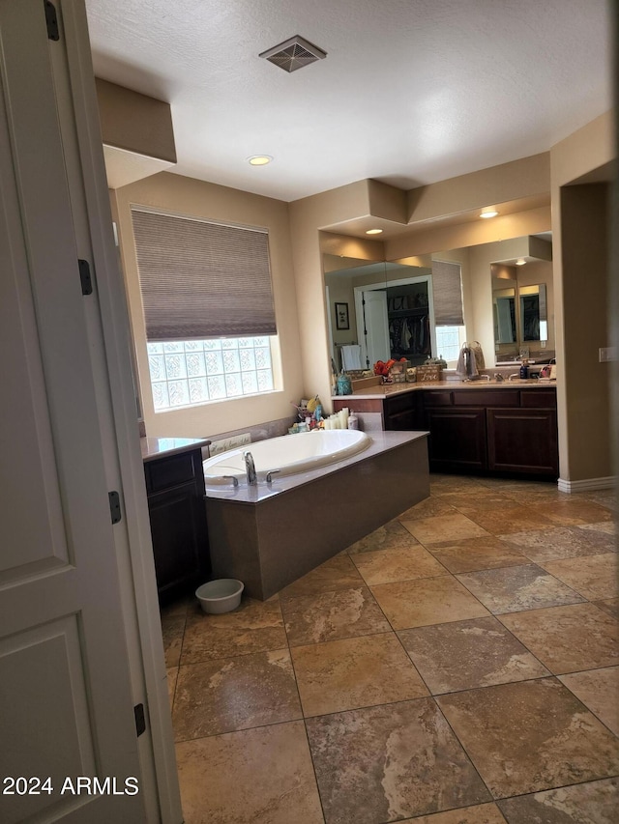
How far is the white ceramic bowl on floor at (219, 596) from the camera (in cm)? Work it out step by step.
Edges: (195, 594), (242, 594)
Real size ≈ 24.8 cm
Size in pixels = 242 - 195 = 47 px
Focal length ≈ 540 px
Distance = focal length × real size / size in pixels = 540 × 24.8 / 47 = 284.9 cm
